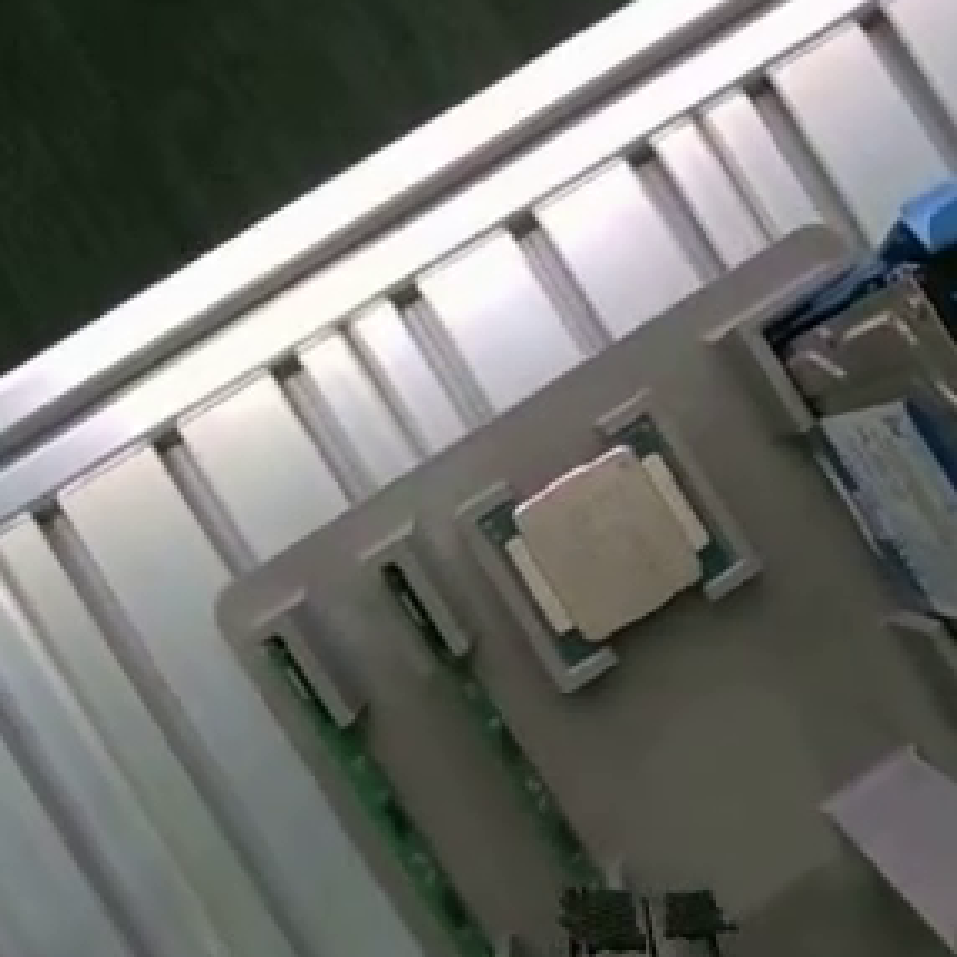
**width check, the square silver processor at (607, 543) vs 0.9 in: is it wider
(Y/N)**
Y

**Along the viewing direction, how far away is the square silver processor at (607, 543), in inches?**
14.2 in

